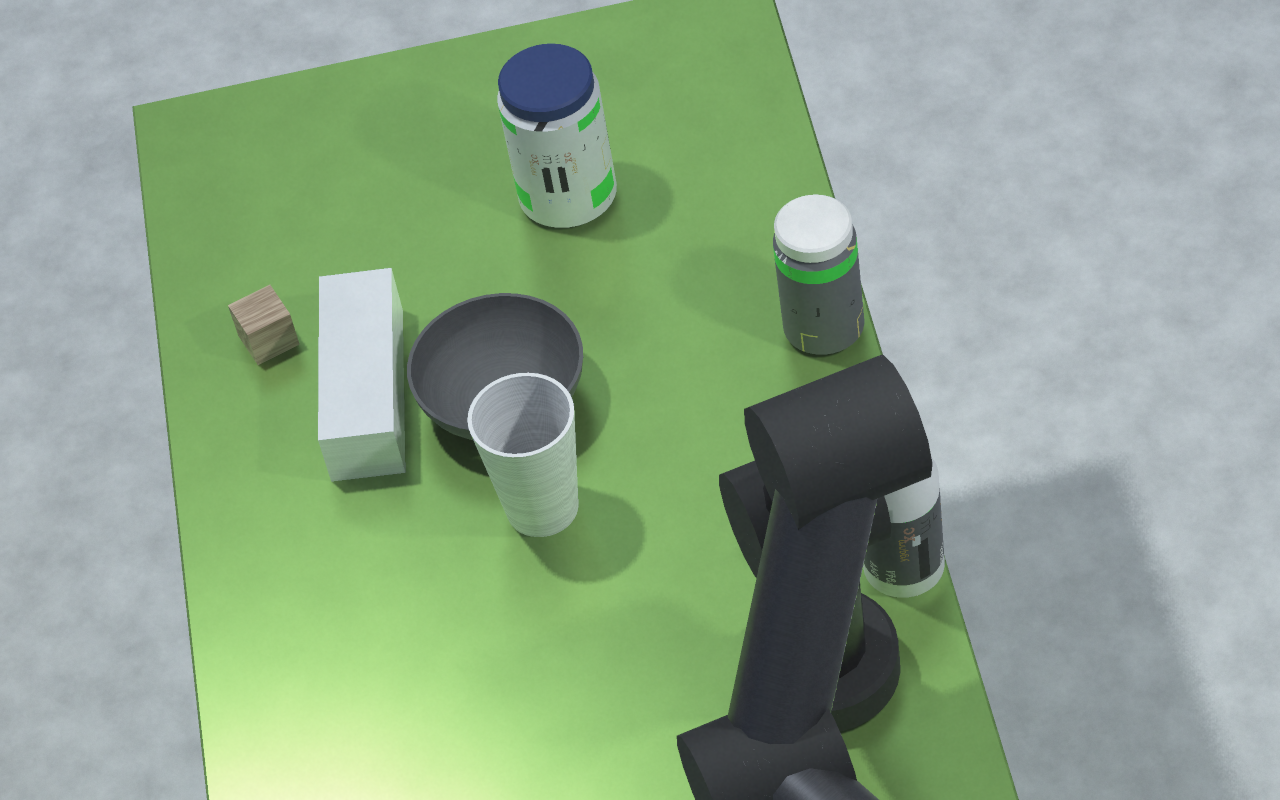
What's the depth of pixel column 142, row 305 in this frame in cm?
The camera is 349 cm from pixel column 142, row 305.
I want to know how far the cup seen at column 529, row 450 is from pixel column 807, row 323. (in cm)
I'd say 23 cm.
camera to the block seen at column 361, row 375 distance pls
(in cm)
Roughly 233 cm from the viewpoint.
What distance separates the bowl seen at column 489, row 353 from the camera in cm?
Around 238 cm.
